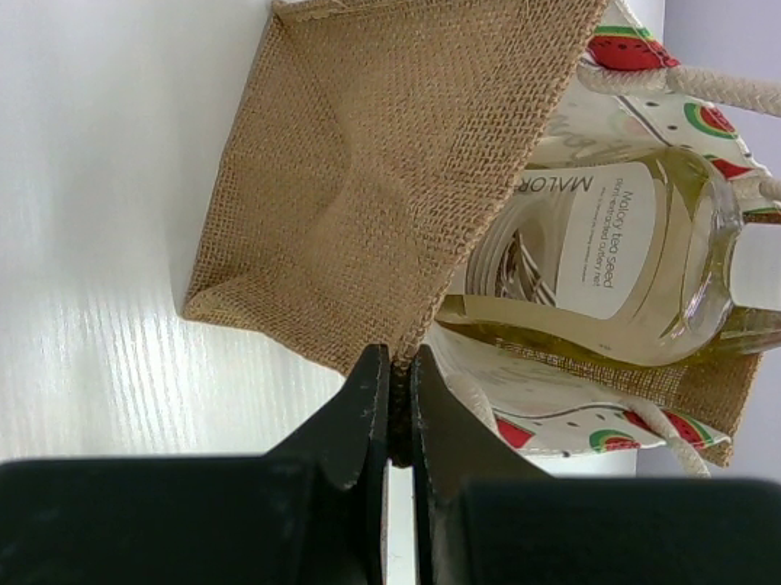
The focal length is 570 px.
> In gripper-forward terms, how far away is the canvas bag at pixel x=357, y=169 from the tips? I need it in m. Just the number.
0.064
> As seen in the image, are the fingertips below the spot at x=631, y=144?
yes
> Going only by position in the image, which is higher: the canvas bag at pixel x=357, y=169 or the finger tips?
the canvas bag at pixel x=357, y=169
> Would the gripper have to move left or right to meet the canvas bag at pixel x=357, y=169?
left
